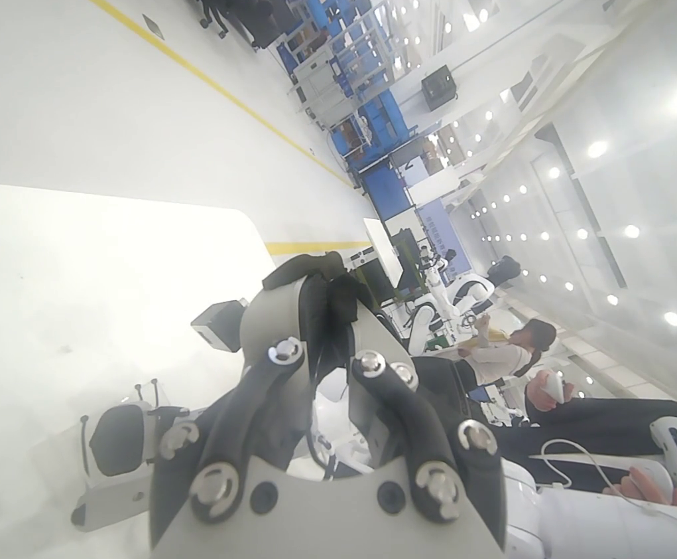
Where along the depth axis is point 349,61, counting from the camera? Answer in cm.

493.4 centimeters.

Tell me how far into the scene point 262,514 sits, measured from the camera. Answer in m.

0.058 meters.

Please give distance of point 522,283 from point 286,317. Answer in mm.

8187 millimeters.

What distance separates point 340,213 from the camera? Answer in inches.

176.7 inches.

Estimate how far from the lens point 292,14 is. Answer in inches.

151.6 inches.

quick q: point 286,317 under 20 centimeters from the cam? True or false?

True.

